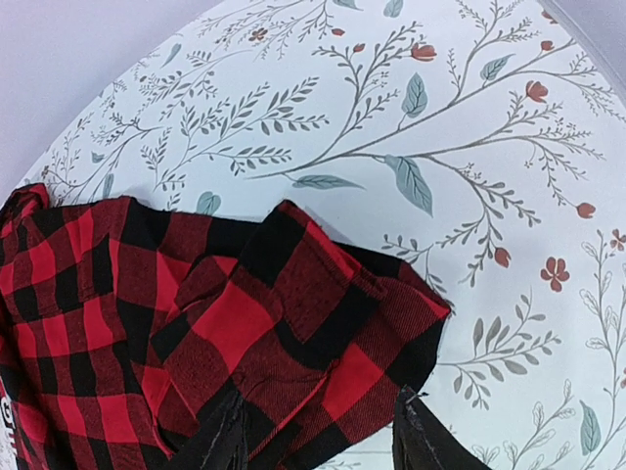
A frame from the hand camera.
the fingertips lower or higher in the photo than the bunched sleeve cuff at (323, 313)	lower
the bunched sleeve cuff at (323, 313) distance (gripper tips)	5 centimeters
